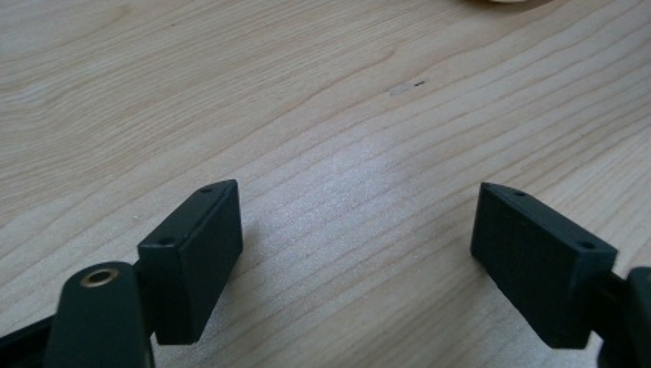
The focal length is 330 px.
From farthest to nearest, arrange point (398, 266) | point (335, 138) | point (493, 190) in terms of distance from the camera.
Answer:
point (335, 138) > point (398, 266) > point (493, 190)

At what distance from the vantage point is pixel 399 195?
115mm

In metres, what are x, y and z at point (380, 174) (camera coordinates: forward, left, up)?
(0.119, -0.019, 0.004)

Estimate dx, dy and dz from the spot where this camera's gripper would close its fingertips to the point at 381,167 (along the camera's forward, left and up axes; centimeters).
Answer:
(0.7, -1.0, 1.3)

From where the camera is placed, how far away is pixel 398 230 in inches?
4.29

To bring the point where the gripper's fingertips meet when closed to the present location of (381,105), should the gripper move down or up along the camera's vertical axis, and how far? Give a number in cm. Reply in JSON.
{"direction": "up", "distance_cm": 3.9}

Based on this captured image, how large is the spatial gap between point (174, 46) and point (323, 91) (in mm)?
72

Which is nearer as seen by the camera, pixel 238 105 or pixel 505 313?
pixel 505 313

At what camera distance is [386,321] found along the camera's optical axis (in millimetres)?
96

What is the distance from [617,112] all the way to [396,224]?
0.345 ft

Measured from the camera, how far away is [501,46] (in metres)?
0.15

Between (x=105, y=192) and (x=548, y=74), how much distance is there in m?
0.18

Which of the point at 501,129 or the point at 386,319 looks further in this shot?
the point at 501,129

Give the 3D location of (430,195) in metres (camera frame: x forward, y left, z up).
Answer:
(0.115, -0.036, -0.004)

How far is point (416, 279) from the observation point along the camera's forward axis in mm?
101

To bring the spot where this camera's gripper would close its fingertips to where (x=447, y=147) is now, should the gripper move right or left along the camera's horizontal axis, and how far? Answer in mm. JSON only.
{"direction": "right", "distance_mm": 36}

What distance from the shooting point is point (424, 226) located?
110 millimetres

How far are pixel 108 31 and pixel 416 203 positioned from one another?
159mm

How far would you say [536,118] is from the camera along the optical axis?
0.13 m

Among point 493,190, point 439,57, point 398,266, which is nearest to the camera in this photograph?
point 493,190

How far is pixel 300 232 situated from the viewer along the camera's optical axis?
0.357ft

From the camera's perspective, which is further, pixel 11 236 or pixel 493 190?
pixel 11 236

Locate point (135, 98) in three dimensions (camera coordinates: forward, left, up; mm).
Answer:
(135, 77, 35)

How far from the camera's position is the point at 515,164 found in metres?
0.12

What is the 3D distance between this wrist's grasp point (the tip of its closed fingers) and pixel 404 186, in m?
0.02

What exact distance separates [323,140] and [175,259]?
0.246 feet

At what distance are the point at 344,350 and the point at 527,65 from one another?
140mm
